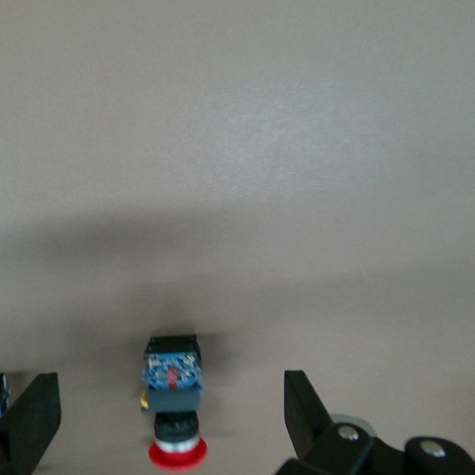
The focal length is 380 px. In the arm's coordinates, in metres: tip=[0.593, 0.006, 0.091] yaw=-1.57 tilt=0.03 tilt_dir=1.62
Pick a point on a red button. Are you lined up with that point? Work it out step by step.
Red button: pixel (174, 401)
Spot straight below the gripper: (184, 312)
Offset right in the picture ≈ -0.005 m
Offset up in the picture ≈ -0.046 m
Picture right, in the arm's axes = (cos(yaw), sin(yaw)) = (cos(-1.57), sin(-1.57)) = (0.001, -1.000)
Picture up, in the arm's axes = (-sin(yaw), cos(yaw)) = (1.000, 0.001)
Move = offset right × picture right + offset up × picture up = -0.005 × (0.001, -1.000) + (-0.046) × (1.000, 0.001) = (-0.046, 0.005) m
New position = tip + move = (0.593, 0.006) + (-0.046, 0.005) = (0.547, 0.011) m
Distance to move = √((-0.046)² + 0.005²) = 0.046 m
Lined up (within 0.02 m)? 0.046 ≥ 0.02, so no
